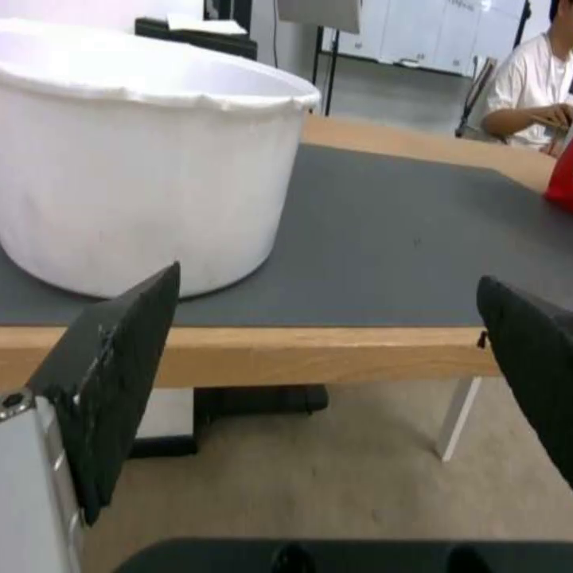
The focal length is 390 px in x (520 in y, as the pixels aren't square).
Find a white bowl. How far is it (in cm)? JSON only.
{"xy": [129, 153], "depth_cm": 19.8}
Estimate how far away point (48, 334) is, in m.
0.218
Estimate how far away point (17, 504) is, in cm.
6.1
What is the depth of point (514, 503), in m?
1.204
